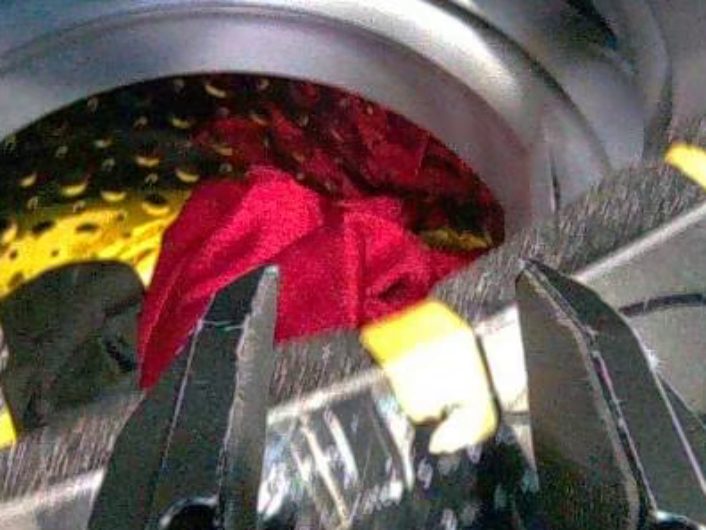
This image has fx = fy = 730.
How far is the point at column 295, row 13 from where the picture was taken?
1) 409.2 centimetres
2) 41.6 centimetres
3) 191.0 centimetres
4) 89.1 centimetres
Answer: 2)
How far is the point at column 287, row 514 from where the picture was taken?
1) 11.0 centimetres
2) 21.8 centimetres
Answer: 1)
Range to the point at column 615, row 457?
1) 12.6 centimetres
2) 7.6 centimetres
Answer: 2)
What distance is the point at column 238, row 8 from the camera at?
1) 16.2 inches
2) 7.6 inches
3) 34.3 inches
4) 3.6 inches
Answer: 1)
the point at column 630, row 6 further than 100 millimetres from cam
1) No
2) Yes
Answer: 2)
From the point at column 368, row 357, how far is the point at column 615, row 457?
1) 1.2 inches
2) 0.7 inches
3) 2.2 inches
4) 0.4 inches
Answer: 3)
